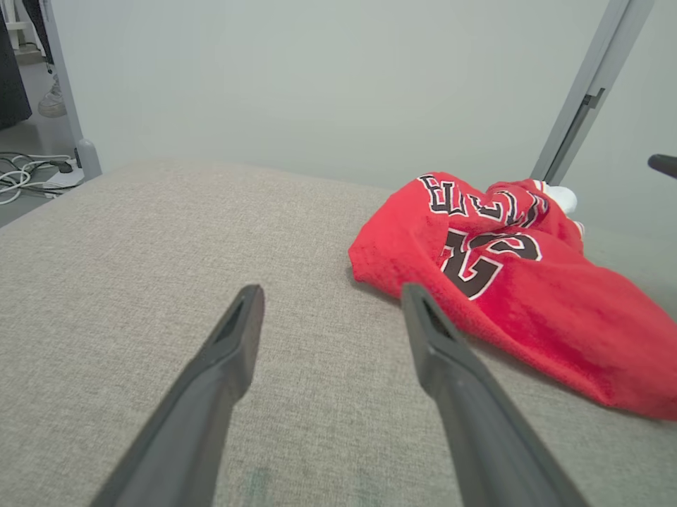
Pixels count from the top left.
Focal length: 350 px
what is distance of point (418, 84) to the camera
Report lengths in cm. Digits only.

61.7

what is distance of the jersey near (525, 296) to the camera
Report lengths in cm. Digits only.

22.3

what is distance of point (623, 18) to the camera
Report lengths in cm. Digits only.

53.0

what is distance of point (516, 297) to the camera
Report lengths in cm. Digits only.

22.5

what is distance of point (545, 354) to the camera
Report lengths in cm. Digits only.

21.1

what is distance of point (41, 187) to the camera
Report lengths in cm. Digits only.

104.6

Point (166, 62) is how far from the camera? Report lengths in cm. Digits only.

64.3

